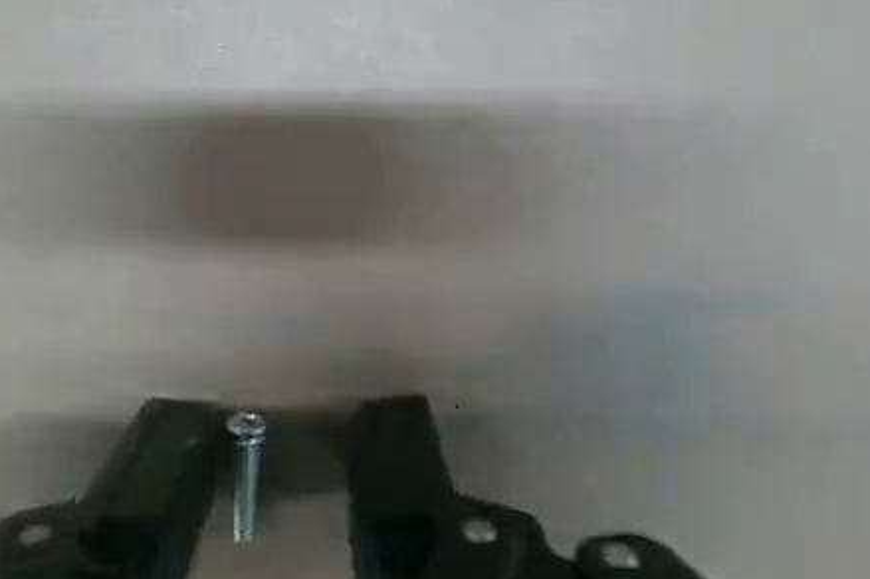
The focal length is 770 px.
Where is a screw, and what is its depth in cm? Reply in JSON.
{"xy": [246, 425], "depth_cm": 16.2}
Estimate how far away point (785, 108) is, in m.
0.16
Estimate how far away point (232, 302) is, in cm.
16.1
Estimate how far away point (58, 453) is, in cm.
16.5
